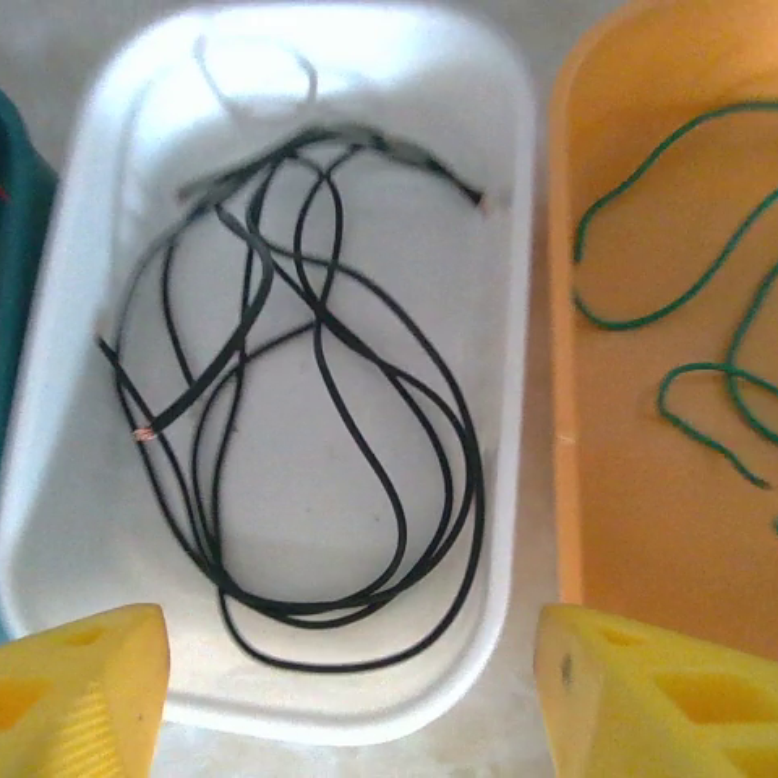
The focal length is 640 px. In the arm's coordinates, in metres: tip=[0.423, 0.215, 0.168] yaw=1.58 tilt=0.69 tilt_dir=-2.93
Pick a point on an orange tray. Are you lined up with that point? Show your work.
Orange tray: at (641, 519)
Where the gripper would land if lowered straight down: (417, 579)
Gap right in the picture ≈ 0.083 m
Gap up in the picture ≈ 0.021 m
Picture right, in the arm's axes = (cos(yaw), sin(yaw)) = (cos(1.58), sin(1.58)) = (-0.009, 1.000)
Picture up, in the arm's axes = (-sin(yaw), cos(yaw)) = (-1.000, -0.009)
Move = gap right · picture right + gap up · picture up = 0.083 · (-0.009, 1.000) + 0.021 · (-1.000, -0.009) = (-0.022, 0.083) m
New position = tip + move = (0.423, 0.215) + (-0.022, 0.083) = (0.401, 0.298) m
Distance to move = √((-0.022)² + 0.083²) = 0.086 m
Lined up (within 0.02 m)? 0.086 ≥ 0.02, so no
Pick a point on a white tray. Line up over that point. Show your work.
White tray: at (454, 98)
Where the gripper would land if lowered straight down: (417, 579)
Gap right in the picture ≈ 0.021 m
Gap up in the picture ≈ 0.175 m
Picture right, in the arm's axes = (cos(yaw), sin(yaw)) = (cos(1.58), sin(1.58)) = (-0.009, 1.000)
Picture up, in the arm's axes = (-sin(yaw), cos(yaw)) = (-1.000, -0.009)
Move = gap right · picture right + gap up · picture up = 0.021 · (-0.009, 1.000) + 0.175 · (-1.000, -0.009) = (-0.175, 0.019) m
New position = tip + move = (0.423, 0.215) + (-0.175, 0.019) = (0.248, 0.234) m
Distance to move = √((-0.175)² + 0.019²) = 0.176 m
Lined up already (within 0.02 m)? 0.176 ≥ 0.02, so no
